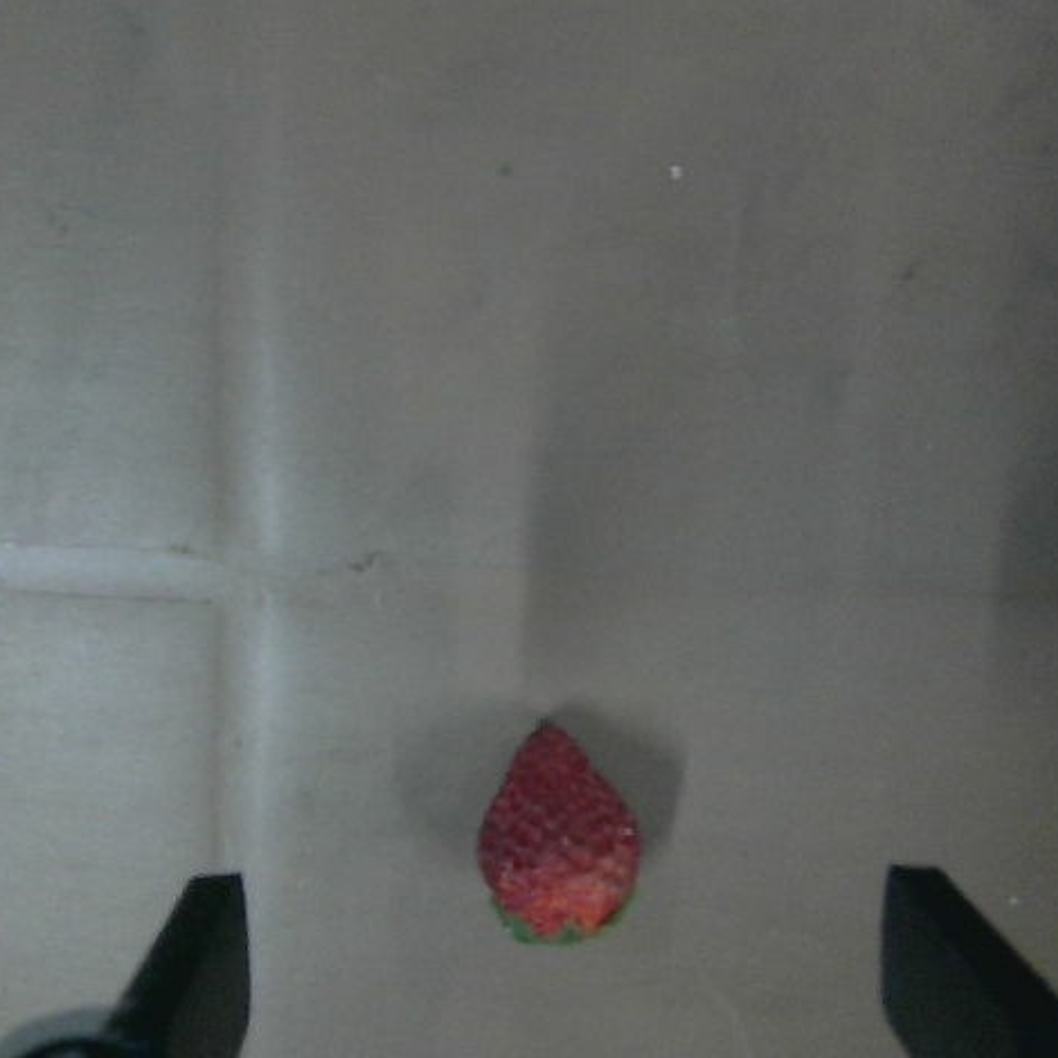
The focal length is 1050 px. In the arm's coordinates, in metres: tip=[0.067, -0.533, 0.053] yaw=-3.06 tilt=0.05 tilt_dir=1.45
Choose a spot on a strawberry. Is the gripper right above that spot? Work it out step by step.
Strawberry: pixel (559, 845)
Spot straight below the gripper: (549, 804)
Gap right in the picture: about 0.002 m
Gap up in the picture: about -0.006 m
Picture right, in the arm's axes = (cos(yaw), sin(yaw)) = (cos(-3.06), sin(-3.06)) = (-0.997, -0.082)
Picture up, in the arm's axes = (-sin(yaw), cos(yaw)) = (0.082, -0.997)
Move = gap right * picture right + gap up * picture up = 0.002 * (-0.997, -0.082) + (-0.006) * (0.082, -0.997) = (-0.002, 0.006) m
New position = tip + move = (0.067, -0.533) + (-0.002, 0.006) = (0.065, -0.527) m
Distance to move = sqrt((-0.002)^2 + 0.006^2) = 0.006 m
Lined up (within 0.02 m)? 0.006 < 0.02, so yes
